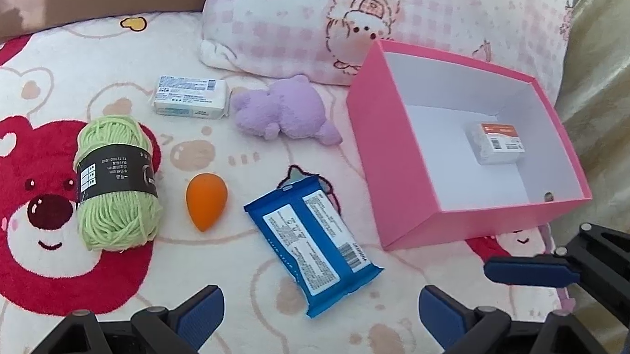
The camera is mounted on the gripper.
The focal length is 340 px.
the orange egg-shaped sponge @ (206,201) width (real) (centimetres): 4.0
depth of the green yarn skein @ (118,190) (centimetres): 24.1
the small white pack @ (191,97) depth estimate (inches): 13.6
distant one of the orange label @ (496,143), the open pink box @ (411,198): orange label
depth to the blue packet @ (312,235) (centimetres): 32.7
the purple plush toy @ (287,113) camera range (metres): 0.358
